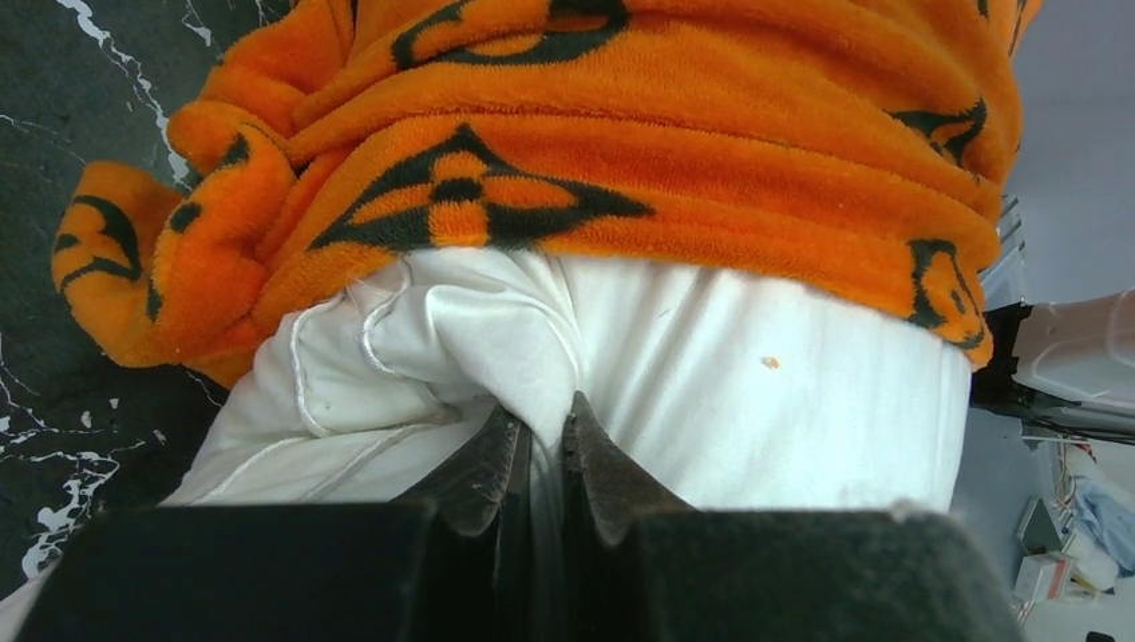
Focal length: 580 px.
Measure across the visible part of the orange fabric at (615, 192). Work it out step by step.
Actual size: about 34.5 cm
Opposite edges: (76, 192), (1000, 192)
Apparent size = 1000 - 76 = 924 px
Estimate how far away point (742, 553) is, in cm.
3.2
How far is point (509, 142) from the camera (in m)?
0.149
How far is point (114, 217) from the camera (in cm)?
22.3
